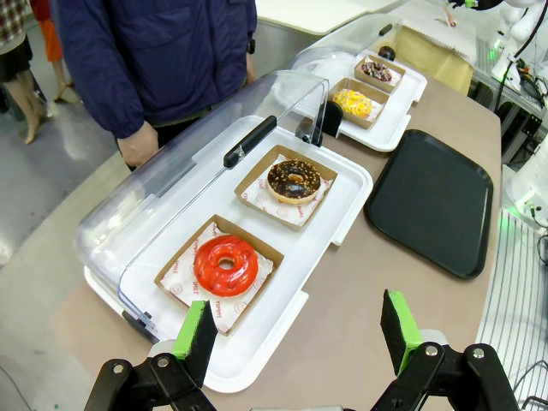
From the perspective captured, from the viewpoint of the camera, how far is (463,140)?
2.363 ft

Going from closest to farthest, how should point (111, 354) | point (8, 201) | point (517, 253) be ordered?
point (111, 354), point (517, 253), point (8, 201)

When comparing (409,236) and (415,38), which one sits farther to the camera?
(415,38)

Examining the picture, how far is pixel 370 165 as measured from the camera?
61.7cm

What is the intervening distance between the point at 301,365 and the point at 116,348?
0.262m

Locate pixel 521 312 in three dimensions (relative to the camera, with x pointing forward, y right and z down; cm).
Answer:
(57.1, 62.1, 25.7)

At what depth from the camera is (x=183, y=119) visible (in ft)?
2.203

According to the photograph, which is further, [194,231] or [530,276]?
[530,276]

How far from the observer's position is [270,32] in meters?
1.161

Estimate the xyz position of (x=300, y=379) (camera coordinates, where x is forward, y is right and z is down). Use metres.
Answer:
(0.375, 0.035, 0.228)

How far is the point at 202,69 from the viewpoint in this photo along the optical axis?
598mm

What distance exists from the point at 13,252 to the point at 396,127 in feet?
6.264

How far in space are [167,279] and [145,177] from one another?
174 mm

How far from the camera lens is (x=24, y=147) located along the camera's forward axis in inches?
68.15

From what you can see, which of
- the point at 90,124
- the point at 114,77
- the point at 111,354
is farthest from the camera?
the point at 90,124

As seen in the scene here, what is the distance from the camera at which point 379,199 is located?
56.8cm

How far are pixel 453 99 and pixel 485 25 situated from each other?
166.9 centimetres

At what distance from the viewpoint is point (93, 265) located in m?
0.280

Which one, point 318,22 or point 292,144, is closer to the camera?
point 292,144

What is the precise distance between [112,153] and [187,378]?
1.958 meters

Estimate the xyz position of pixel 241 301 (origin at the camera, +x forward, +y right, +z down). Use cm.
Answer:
(42.4, -4.7, 13.0)

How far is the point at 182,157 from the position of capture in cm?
33.9

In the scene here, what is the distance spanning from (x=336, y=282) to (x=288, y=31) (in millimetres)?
1052
